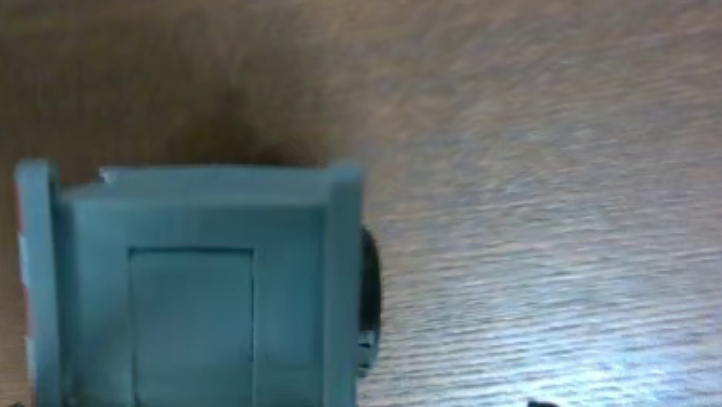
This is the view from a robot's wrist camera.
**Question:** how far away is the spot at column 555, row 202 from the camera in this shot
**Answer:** 15.2 centimetres.

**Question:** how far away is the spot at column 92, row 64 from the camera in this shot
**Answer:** 13.5 centimetres.

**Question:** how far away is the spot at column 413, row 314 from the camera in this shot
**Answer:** 15.2 centimetres.

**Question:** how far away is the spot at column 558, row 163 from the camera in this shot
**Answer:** 15.1 centimetres.

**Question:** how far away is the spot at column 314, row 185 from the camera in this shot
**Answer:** 8.2 centimetres.

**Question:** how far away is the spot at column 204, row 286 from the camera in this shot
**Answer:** 8.0 centimetres.

